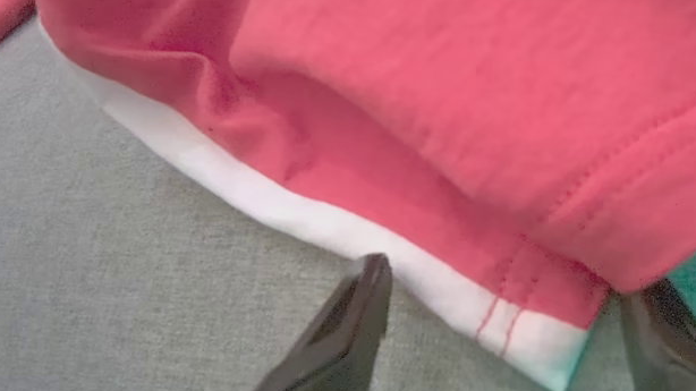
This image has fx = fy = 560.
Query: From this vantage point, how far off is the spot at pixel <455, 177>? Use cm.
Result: 10.1
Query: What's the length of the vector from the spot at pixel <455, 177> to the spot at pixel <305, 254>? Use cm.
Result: 4.8
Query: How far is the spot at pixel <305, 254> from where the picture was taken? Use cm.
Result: 13.6
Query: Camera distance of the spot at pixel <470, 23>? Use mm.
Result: 105
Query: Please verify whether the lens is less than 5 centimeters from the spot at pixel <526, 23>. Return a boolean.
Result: false
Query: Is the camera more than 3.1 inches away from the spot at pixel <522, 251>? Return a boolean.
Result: true
